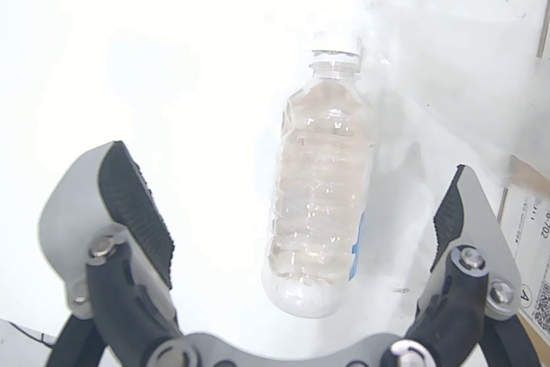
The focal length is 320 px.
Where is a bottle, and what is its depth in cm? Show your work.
Pixel: (328, 121)
Edge pixels: (277, 167), (368, 180)
Size in the image = √((368 − 277)² + (180 − 167)²) = 92 px
Actual size ≈ 5.6 cm
Distance from the camera = focal length × actual size ÷ size in the image = 320 × 5.6 ÷ 92 = 19.5 cm
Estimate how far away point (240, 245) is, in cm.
26.6
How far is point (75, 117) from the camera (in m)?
0.25
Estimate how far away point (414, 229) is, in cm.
25.2
